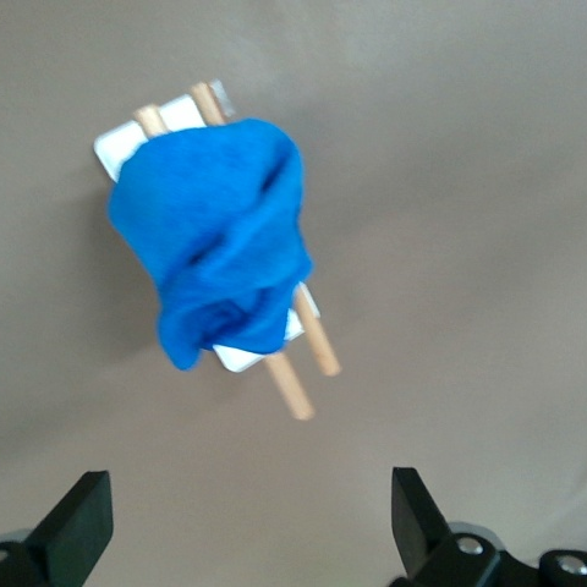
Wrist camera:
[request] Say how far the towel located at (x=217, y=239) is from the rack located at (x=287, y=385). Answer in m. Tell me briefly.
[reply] The distance from the towel located at (x=217, y=239) to the rack located at (x=287, y=385) is 0.136 m.
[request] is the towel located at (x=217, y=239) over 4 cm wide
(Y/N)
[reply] Y
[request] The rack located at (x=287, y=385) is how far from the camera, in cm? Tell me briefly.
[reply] The distance between the lens and the rack located at (x=287, y=385) is 34.4 cm.
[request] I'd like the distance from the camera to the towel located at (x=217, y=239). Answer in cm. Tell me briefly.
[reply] From where the picture was taken, the towel located at (x=217, y=239) is about 25.5 cm away.
